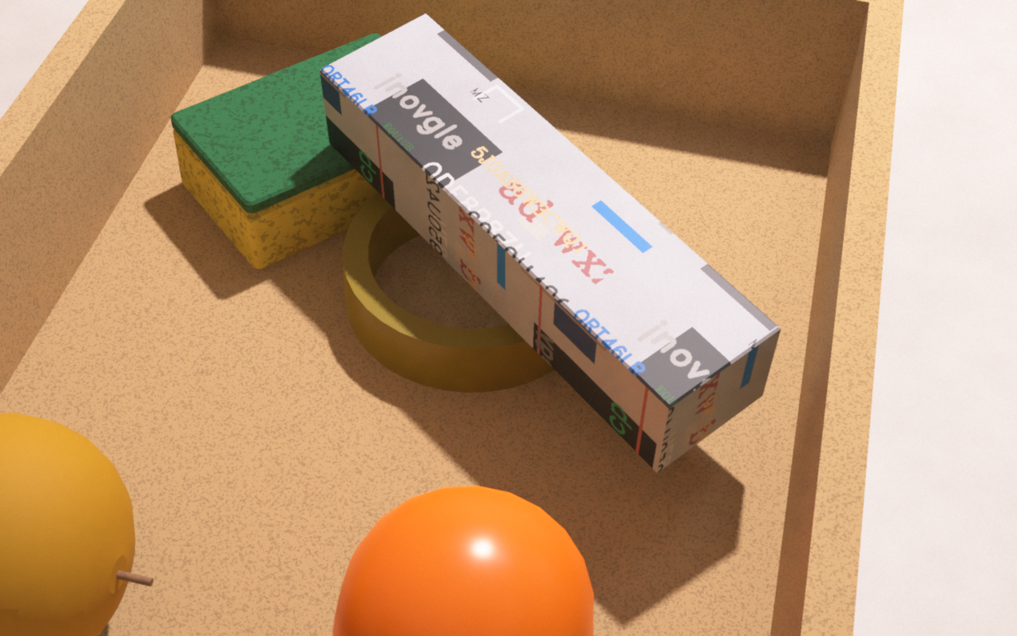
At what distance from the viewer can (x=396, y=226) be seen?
0.548 metres

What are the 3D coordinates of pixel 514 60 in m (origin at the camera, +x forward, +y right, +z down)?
(0.616, 0.003, -0.111)

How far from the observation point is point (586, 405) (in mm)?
508

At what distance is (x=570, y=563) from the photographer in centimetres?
38.9

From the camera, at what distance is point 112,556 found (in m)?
0.405

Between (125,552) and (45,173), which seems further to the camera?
(45,173)

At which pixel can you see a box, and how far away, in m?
(550, 241), 0.464 m

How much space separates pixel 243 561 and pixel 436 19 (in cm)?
26.0

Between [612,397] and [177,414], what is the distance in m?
0.155

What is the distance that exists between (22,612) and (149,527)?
86 millimetres

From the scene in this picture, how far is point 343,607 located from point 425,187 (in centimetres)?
16.1

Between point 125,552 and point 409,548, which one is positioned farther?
point 125,552

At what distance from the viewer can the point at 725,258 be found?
56.0 centimetres

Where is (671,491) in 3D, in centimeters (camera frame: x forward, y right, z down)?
(48.4, 5.5, 5.9)

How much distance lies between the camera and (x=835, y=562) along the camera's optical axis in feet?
1.256

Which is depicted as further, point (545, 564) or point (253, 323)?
point (253, 323)

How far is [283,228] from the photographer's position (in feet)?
1.764

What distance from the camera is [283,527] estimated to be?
1.539 feet
